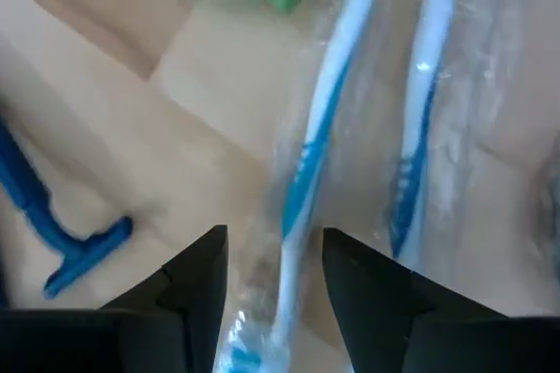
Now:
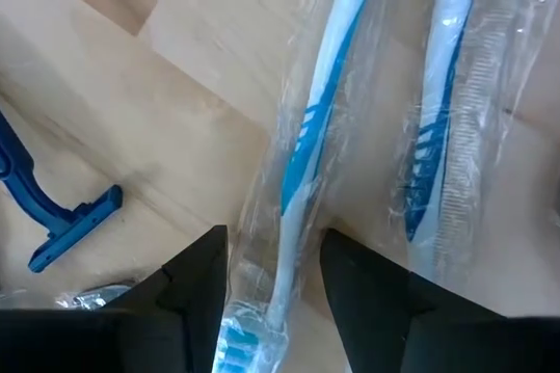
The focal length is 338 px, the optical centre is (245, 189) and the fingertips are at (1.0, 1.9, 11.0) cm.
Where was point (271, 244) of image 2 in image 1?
[272, 269]
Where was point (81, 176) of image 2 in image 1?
[96, 208]
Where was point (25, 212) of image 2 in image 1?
[42, 242]
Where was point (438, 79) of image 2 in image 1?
[416, 116]
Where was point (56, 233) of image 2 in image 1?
[70, 260]
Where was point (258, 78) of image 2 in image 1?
[257, 120]
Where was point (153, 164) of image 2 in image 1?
[161, 197]
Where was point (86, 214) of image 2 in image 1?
[99, 243]
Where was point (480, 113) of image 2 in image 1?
[453, 147]
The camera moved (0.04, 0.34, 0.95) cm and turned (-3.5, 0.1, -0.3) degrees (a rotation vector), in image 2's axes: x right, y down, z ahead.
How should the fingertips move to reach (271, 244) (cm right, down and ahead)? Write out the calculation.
In image 1: (272, 269)
Lens distortion: small
Corrected for the turn = (272, 269) rotated by (3.5, -0.1, 0.3) degrees = (271, 248)
Shift in y = 248 - 244 = 4 px, too small to triangulate
Depth by eye: about 10.9 cm
Right of the camera = (x - centre x) * depth / focal length = (271 - 245) * 10.9 / 338 = 0.8 cm
Down from the camera = (y - centre y) * depth / focal length = (244 - 189) * 10.9 / 338 = 1.8 cm
From the fingertips = (right, down, depth) - fingertips = (0.8, 1.8, 10.9) - (1.0, 1.9, 11.0) = (-0.2, -0.1, -0.1) cm
Would the fingertips close on that exact spot? yes
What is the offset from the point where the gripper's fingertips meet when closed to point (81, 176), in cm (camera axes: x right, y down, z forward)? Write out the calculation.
In image 1: (96, 208)
Lens distortion: small
Corrected for the turn = (96, 208) rotated by (3.5, -0.1, 0.3) degrees = (95, 187)
Shift in x = 95 - 81 = 14 px
Pixels from centre = 95 - 245 = -150 px
Depth = (focal length * move right - pixels from centre * move ahead) / shift = (338 * 0.04 - (-150) * 0.95) / 14 = (13.52 - (-142.5)) / 14 = 156.02 / 14 = 11.1 cm
Right of the camera = (x - centre x) * depth / focal length = (81 - 245) * 11.1 / 338 = -5.4 cm
Down from the camera = (y - centre y) * depth / focal length = (176 - 189) * 11.1 / 338 = -0.4 cm
From the fingertips = (right, down, depth) - fingertips = (-5.4, -0.4, 11.1) - (1.0, 1.9, 11.0) = (-6.4, -2.3, 0.1) cm
Would the fingertips close on that exact spot? no
